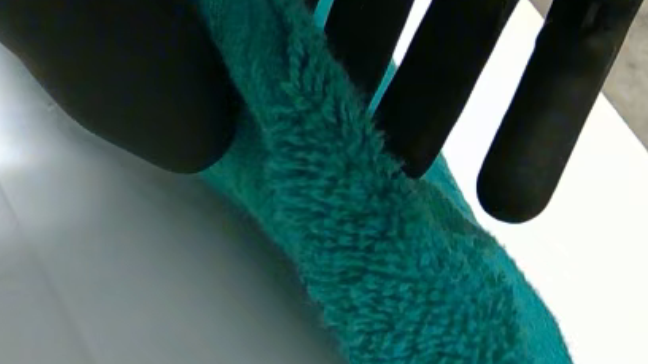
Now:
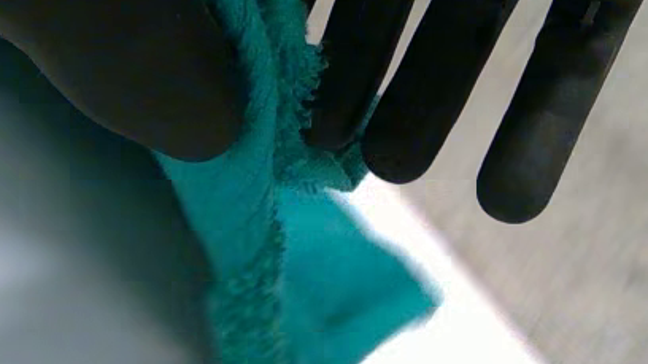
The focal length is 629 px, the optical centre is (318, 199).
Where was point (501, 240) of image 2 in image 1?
out of view
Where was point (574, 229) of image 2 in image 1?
out of view
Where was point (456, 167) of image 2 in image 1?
out of view
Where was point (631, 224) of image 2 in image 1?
out of view
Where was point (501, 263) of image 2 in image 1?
out of view
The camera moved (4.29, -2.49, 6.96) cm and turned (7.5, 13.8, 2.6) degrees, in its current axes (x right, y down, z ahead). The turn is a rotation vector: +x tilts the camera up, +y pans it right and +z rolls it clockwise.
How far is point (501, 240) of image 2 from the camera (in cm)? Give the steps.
Match in image 1: out of view, so can't triangulate
Depth by eye ≈ 54.6 cm
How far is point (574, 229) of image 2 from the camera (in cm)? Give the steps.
Match in image 1: out of view, so can't triangulate
Depth by eye ≈ 51.8 cm
